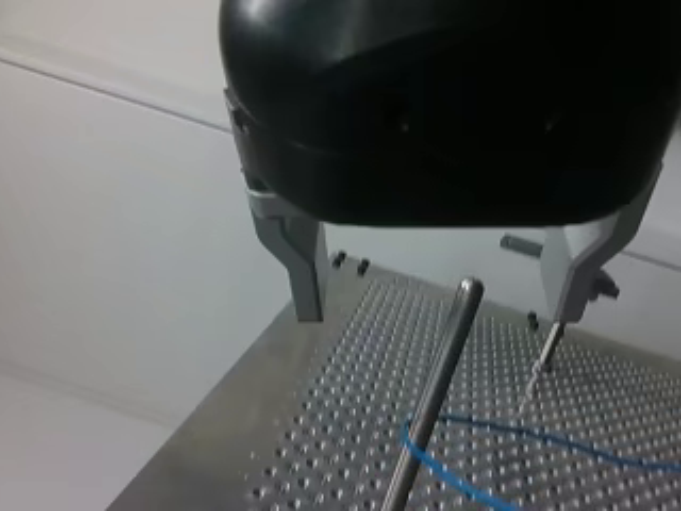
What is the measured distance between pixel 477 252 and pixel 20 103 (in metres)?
0.938

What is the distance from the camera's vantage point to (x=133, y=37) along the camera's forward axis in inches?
58.63

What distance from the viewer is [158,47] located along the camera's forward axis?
148.0cm

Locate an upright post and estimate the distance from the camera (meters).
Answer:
[433, 392], 0.300 meters

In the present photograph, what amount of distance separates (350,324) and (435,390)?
30.1 centimetres

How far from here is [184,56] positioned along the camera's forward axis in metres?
1.470

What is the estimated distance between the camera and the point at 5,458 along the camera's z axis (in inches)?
49.59

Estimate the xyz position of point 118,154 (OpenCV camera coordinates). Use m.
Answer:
(-0.433, -0.197, 1.314)

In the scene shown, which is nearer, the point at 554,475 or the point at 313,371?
the point at 554,475

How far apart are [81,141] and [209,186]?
267 millimetres

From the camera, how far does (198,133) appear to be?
126.8cm

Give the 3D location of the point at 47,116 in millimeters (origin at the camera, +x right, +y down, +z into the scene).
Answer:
(-568, -271, 1325)

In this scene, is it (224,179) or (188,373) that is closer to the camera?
(224,179)

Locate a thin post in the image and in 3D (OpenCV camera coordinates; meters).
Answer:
(539,369), at (0.193, 0.110, 0.612)

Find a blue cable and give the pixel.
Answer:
(586, 450)

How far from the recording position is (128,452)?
136.0 cm

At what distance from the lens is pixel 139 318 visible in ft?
4.606

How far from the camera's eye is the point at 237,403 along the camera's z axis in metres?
0.430

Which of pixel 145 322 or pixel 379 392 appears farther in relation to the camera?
pixel 145 322

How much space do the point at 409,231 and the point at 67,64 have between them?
0.761 metres
